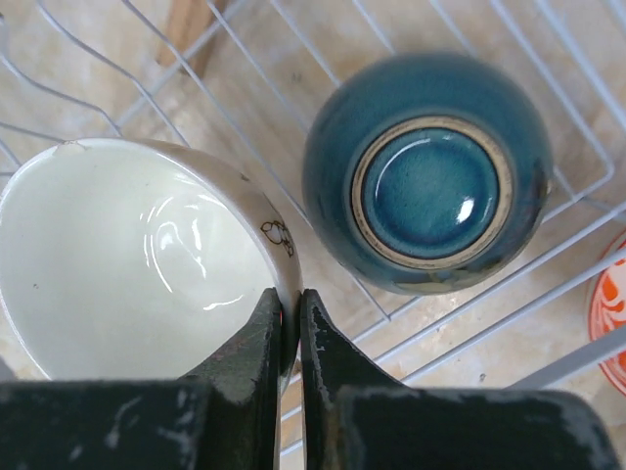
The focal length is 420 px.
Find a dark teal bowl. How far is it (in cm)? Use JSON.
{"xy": [427, 170], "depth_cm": 16.3}
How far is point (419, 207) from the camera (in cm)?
16.7
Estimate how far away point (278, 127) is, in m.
0.262
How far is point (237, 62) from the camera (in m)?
0.257
